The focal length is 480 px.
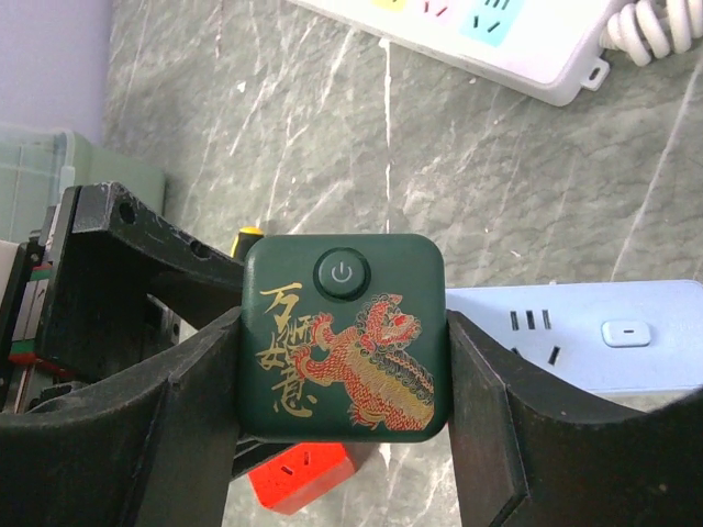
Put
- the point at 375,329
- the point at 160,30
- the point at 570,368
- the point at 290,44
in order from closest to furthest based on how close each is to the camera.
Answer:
1. the point at 375,329
2. the point at 570,368
3. the point at 290,44
4. the point at 160,30

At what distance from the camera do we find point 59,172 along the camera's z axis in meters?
0.46

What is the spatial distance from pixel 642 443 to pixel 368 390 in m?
0.08

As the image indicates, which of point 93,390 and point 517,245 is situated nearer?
point 93,390

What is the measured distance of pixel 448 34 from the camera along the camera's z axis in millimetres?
292

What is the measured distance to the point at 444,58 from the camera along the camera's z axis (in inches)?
12.53

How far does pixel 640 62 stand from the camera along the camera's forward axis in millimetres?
240

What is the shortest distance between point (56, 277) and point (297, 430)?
8.7 centimetres

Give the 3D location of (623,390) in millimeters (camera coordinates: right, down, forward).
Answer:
(88, 41, 150)

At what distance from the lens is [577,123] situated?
26.6cm

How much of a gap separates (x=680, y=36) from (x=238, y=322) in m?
0.25

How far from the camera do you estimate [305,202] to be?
40.4 cm

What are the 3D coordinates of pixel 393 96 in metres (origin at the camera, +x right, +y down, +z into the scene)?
(0.032, -0.125, 0.353)

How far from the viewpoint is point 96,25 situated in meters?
0.72

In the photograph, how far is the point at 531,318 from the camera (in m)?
0.17

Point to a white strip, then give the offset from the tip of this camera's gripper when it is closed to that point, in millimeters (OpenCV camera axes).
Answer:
(510, 27), offset (91, -152, 116)

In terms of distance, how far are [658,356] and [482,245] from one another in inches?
6.05

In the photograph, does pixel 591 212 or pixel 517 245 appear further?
pixel 517 245
